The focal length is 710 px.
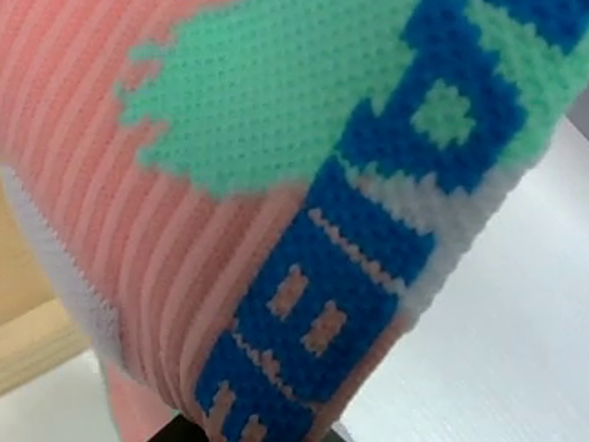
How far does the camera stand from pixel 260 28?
0.264ft

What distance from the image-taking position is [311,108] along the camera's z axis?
76 mm

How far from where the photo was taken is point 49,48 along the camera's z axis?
9.8 centimetres

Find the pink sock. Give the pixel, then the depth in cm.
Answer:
(149, 115), 9.0 cm

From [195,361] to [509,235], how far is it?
0.423 m

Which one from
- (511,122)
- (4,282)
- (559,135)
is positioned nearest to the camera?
(511,122)

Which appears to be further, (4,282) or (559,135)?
(559,135)

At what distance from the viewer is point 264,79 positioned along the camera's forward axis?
0.263 feet

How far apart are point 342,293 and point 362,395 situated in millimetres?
340

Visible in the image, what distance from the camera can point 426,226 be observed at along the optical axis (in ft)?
0.227

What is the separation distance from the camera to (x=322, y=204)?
0.248 feet

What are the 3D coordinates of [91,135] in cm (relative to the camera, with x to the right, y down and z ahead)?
(-2.7, -1.1, 9.6)

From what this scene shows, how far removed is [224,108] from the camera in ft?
0.273

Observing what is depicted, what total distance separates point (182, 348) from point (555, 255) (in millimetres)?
435

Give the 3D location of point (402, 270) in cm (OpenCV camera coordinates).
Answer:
(1.1, 0.5, 7.1)

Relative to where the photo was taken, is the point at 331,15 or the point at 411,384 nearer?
the point at 331,15

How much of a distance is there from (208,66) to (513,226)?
16.95 inches

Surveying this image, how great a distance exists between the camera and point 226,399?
8.4cm
